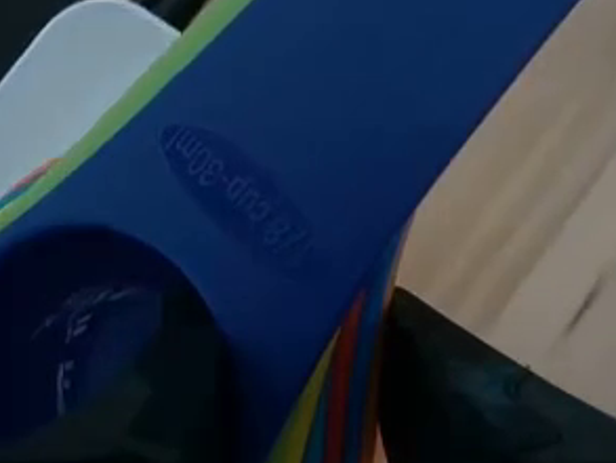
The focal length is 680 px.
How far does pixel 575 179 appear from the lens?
27.2cm

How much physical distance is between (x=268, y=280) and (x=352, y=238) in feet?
0.037

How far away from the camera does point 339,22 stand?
8.7cm

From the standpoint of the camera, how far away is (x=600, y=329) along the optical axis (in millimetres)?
260

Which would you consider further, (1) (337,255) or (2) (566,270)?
(2) (566,270)

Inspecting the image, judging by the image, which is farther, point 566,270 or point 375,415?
point 566,270

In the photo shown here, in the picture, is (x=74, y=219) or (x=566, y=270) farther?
(x=566, y=270)

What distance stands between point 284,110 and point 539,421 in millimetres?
46

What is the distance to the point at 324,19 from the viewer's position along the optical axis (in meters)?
0.088

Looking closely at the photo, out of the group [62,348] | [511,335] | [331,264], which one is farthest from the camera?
[511,335]

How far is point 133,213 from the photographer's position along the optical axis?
0.290 feet

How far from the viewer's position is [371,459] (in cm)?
10.6

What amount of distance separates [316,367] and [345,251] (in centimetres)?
1.5

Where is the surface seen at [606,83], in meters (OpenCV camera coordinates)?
(0.118, -0.059, 0.277)

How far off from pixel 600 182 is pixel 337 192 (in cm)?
21.7

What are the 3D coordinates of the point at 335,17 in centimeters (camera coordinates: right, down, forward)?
(0.3, -2.8, 8.7)

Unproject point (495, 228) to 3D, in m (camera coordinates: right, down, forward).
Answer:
(0.072, -0.001, 0.272)

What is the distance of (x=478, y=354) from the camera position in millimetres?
83

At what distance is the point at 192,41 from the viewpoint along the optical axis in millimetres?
91

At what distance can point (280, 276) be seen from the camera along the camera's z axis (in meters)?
0.082

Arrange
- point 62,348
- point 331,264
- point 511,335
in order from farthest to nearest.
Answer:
1. point 511,335
2. point 62,348
3. point 331,264

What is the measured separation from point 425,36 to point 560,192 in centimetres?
20.4

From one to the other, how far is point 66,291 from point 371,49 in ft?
0.190
